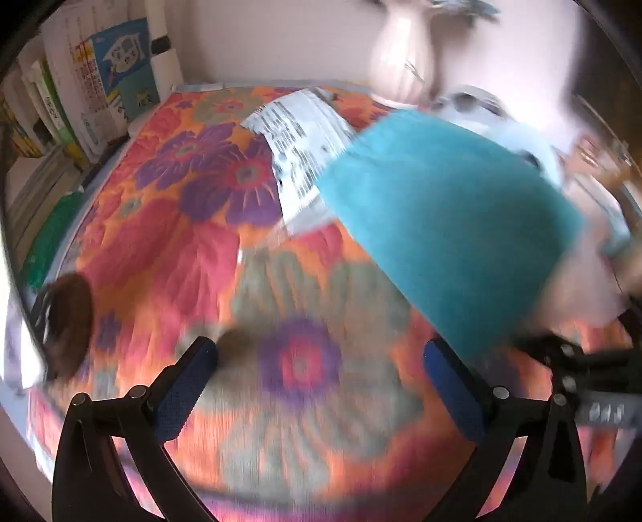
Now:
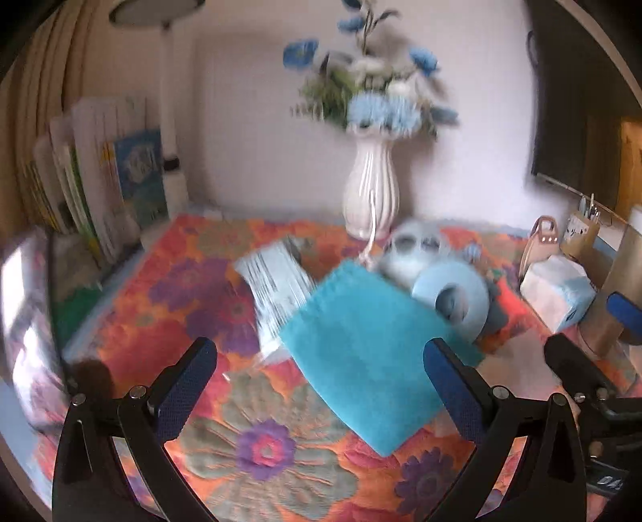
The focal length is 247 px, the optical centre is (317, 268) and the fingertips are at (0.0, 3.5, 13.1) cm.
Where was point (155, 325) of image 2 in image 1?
[141, 211]
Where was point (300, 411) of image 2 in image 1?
[343, 301]
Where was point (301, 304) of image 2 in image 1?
[340, 150]
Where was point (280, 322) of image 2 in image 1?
[310, 175]
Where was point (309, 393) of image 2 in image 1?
[354, 273]
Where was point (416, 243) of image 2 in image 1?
[477, 102]
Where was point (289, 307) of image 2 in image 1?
[324, 156]
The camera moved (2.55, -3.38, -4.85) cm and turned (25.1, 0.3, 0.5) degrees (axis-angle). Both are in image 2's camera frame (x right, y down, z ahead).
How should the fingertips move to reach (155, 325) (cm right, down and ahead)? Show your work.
Same point in image 1: (141, 211)
Lens distortion: too large to triangulate
Depth ≈ 21.2 cm
Right of the camera ≈ -16.9 cm
Down from the camera ≈ 5.9 cm
Offset = (right, down, depth) - fingertips = (-16.9, 5.9, 21.2) - (0.0, 3.5, 13.1) = (-16.9, 2.4, 8.1) cm
If I closed now, would that point be between the fingertips? no
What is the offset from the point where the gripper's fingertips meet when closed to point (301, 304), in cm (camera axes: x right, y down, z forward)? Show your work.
Same point in image 1: (340, 150)
Lens distortion: too large to triangulate
Depth ≈ 20.3 cm
Right of the camera = (x - centre x) · depth / focal length = (301 - 317) · 20.3 / 247 = -1.3 cm
Down from the camera = (y - centre y) · depth / focal length = (304 - 268) · 20.3 / 247 = 3.0 cm
Offset = (right, down, depth) - fingertips = (-1.3, 3.0, 20.3) - (0.0, 3.5, 13.1) = (-1.3, -0.5, 7.2) cm
If I closed now, would that point be between the fingertips? no
